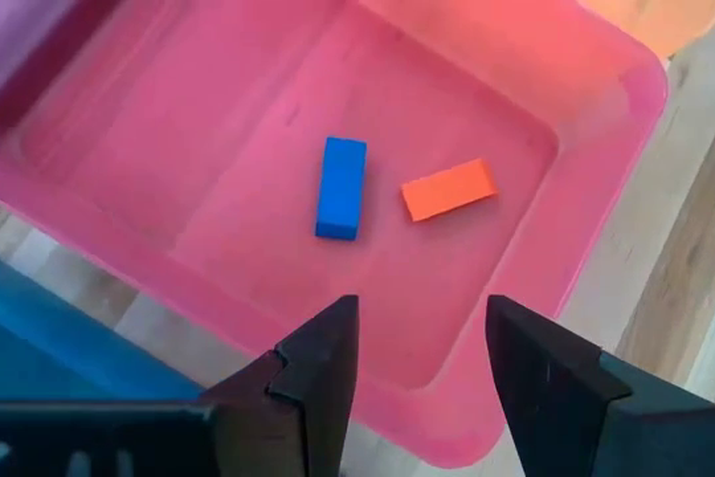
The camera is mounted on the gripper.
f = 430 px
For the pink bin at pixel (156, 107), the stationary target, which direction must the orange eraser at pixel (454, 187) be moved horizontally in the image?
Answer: left
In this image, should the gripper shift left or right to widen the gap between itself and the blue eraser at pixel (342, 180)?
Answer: right
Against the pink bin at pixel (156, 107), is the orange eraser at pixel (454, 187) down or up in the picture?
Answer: down
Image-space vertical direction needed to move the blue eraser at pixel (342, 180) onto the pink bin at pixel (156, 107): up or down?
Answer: up
